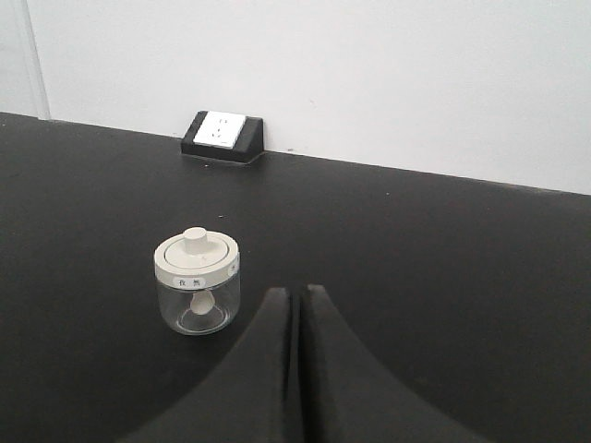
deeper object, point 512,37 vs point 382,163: point 382,163
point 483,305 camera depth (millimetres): 512
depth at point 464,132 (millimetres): 819
